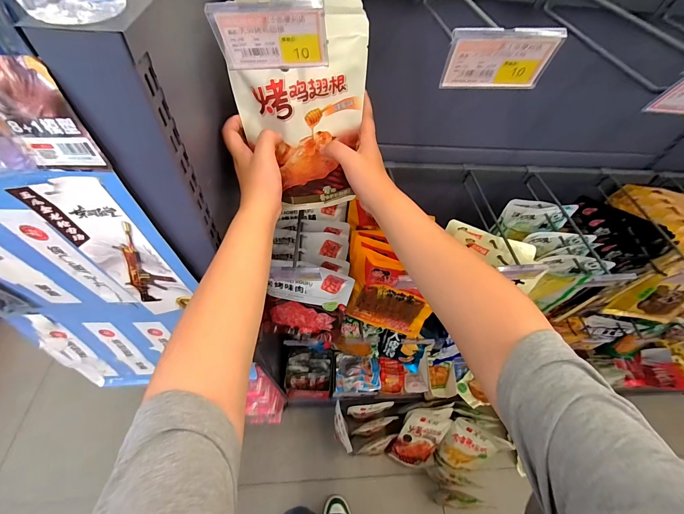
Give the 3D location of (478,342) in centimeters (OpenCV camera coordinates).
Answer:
(13.4, 8.4, 30.3)

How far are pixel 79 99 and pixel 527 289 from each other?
0.67m

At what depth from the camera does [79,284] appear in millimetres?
433

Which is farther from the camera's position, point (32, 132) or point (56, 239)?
point (56, 239)

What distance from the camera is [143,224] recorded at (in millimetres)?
319

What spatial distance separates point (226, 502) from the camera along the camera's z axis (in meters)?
0.20

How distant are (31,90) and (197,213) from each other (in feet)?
0.49

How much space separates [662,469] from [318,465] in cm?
118.7

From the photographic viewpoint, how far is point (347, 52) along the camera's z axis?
35.5 cm

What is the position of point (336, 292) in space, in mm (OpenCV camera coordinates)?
(-10, 67, 579)

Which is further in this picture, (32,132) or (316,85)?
(316,85)

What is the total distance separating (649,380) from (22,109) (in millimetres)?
1815

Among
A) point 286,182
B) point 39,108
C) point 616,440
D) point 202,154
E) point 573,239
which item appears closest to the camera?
point 616,440

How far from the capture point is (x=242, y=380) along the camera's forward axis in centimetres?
27.6

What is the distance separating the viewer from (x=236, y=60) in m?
0.24

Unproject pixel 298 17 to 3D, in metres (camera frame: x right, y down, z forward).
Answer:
(-0.030, -0.164, 0.211)

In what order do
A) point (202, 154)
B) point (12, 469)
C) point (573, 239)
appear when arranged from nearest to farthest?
point (202, 154)
point (573, 239)
point (12, 469)

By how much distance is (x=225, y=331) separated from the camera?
0.910ft

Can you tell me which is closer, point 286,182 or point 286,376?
point 286,182

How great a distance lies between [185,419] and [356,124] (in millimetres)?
380

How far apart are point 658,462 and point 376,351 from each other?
736 millimetres

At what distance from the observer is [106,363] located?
0.62 meters

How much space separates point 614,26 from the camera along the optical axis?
395 mm
